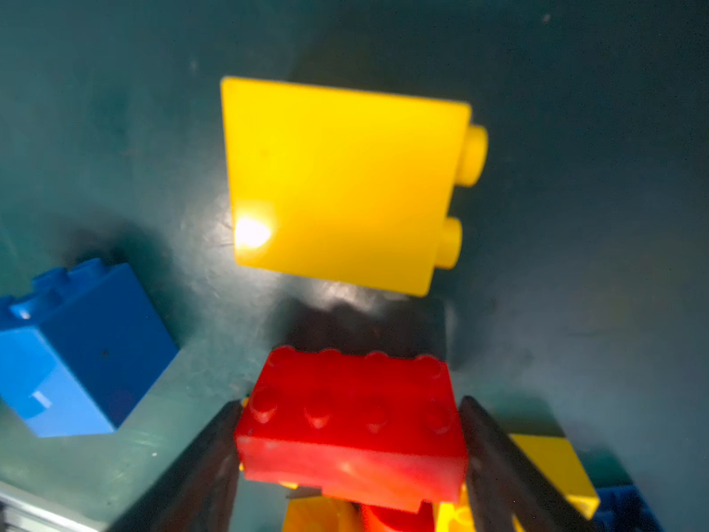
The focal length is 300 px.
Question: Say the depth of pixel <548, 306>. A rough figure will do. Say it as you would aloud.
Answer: ninety-six millimetres

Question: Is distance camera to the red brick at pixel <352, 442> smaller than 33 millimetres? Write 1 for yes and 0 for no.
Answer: 0

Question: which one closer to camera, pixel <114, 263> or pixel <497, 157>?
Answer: pixel <497, 157>

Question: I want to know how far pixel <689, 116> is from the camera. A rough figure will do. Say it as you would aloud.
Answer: seventy-two millimetres

